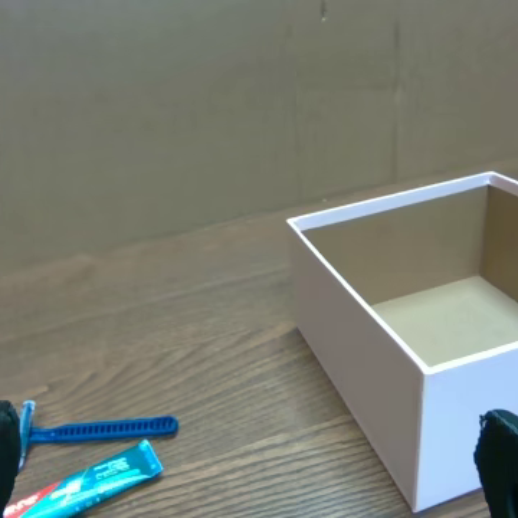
<question>From the camera's perspective on the wrist, up or down to point at the toothpaste? Tell me briefly.</question>
<answer>That's a move down.</answer>
<question>Is the gripper more to the left than the toothpaste is?</question>
<answer>no</answer>
<question>How far must you still advance to be level with the box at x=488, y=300? Report lengths in meters. Roughly is fine. Tell me briefly.</question>
<answer>0.28 meters along the approach axis.</answer>
